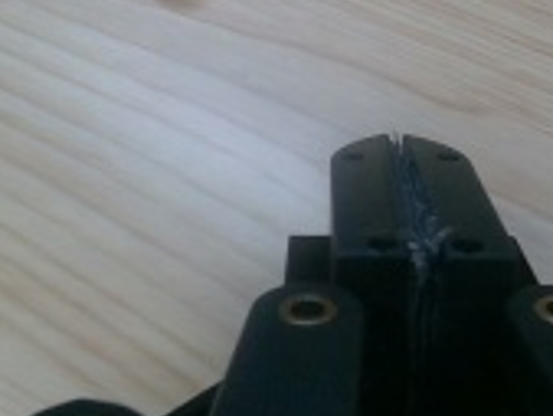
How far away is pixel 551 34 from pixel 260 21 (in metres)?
0.063

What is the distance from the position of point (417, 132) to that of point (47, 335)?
7.9 centimetres

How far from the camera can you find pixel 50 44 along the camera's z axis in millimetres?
158

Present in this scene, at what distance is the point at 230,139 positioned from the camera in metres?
0.143

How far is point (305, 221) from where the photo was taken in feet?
0.441

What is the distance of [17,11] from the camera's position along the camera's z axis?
162 mm

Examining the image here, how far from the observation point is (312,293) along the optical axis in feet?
0.249

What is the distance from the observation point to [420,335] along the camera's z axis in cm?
7.9

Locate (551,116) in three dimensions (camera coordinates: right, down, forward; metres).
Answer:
(0.055, -0.018, 0.139)

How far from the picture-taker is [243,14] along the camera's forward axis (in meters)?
0.156

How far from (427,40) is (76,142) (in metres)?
0.076

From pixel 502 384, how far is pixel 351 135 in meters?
0.074

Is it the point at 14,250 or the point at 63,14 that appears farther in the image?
the point at 63,14

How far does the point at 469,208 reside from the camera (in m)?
0.084

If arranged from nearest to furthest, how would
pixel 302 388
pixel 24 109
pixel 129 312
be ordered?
1. pixel 302 388
2. pixel 129 312
3. pixel 24 109

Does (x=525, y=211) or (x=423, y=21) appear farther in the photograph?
(x=423, y=21)

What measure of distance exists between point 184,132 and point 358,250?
0.075 metres

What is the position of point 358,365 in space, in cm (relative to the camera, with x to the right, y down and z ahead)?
(0.7, 1.4, 6.5)

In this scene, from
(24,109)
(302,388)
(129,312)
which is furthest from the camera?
(24,109)

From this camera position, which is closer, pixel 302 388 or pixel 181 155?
pixel 302 388

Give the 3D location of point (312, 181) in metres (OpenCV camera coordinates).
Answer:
(0.007, -0.005, 0.138)

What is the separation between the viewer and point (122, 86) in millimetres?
151

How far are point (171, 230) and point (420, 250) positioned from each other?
0.220ft
